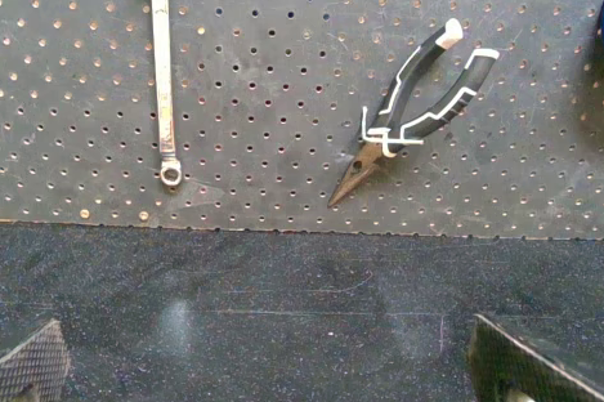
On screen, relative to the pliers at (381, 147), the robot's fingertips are lower.
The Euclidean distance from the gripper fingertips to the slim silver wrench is 26.4 centimetres.
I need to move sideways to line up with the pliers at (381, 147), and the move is 8.0 centimetres to the right.
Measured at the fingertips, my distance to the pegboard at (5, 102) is 32.0 centimetres.
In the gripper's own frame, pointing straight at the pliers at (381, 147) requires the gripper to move down.
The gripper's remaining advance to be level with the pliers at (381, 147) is 23.1 centimetres.
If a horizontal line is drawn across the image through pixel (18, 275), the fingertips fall below it.
